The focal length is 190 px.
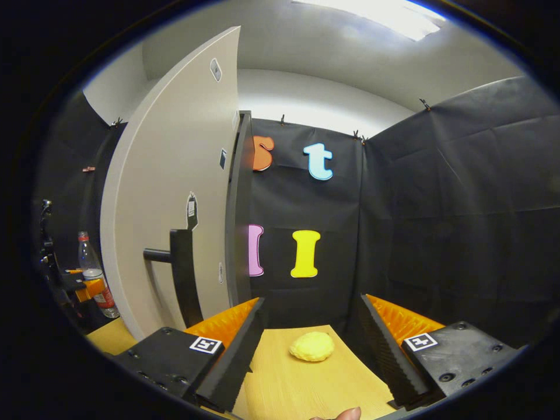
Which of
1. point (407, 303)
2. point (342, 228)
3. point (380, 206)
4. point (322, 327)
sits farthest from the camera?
point (342, 228)

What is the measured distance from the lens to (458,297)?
1.255 feet

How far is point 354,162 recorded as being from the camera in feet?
3.867

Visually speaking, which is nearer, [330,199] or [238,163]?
[238,163]

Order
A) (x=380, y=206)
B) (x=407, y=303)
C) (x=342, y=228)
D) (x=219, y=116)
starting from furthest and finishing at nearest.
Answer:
(x=342, y=228)
(x=380, y=206)
(x=407, y=303)
(x=219, y=116)

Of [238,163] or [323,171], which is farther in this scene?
[323,171]

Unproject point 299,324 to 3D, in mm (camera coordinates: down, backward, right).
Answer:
(864, -1023, 95)

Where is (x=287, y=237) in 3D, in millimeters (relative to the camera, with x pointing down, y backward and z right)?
(181, -1066, 40)

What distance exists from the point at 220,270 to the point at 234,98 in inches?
17.59

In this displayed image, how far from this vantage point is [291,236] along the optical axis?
1070 mm

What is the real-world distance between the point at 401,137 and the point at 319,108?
2.476 feet

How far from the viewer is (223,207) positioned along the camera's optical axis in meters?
0.413

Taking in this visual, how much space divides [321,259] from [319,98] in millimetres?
1480

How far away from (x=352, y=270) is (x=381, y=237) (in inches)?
13.70

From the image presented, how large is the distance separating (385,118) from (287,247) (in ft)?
5.415

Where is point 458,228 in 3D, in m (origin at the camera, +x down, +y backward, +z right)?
(0.080, -0.466, 0.671)

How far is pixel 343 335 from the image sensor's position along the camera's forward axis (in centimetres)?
104.0

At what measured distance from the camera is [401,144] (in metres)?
0.816

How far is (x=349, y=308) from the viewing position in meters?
1.068

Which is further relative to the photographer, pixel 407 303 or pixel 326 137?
pixel 326 137

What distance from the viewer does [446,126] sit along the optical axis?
0.501 meters

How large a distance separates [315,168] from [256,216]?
19.09 inches

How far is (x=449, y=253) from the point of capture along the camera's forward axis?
488mm
